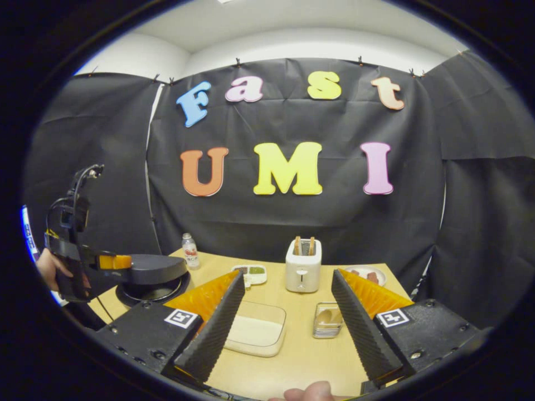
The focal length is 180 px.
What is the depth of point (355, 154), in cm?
86.2
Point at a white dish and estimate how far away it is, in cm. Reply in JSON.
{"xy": [363, 269], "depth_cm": 70.5}
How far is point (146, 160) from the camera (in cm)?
81.6
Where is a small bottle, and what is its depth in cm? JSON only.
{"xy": [187, 241], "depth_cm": 68.2}
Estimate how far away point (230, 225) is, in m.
0.95
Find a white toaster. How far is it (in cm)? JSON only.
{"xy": [301, 263], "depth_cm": 56.9}
